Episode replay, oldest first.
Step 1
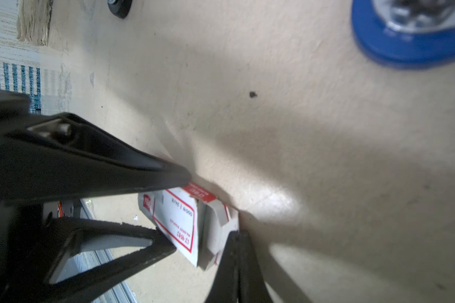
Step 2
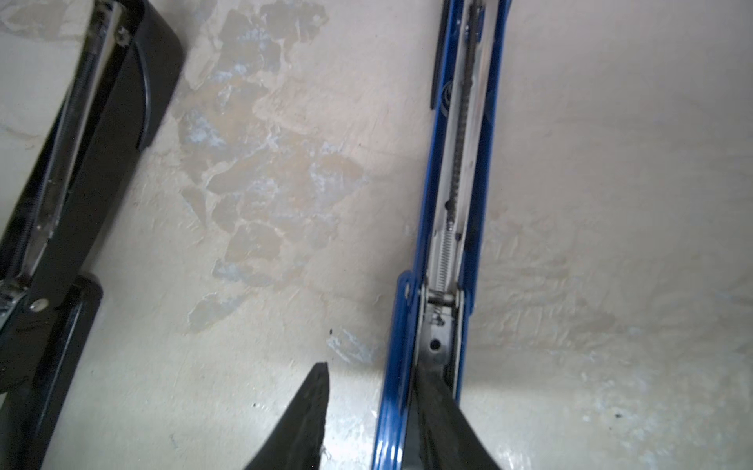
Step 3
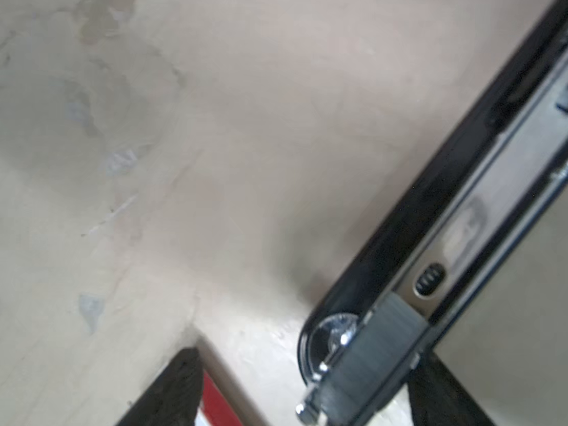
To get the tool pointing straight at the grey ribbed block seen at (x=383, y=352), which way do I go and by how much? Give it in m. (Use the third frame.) right 0.021 / up 0.010
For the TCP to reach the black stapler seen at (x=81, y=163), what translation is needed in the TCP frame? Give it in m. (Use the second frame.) left 0.133 / up 0.059 / forward 0.063
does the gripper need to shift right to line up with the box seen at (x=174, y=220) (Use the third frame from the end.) No.
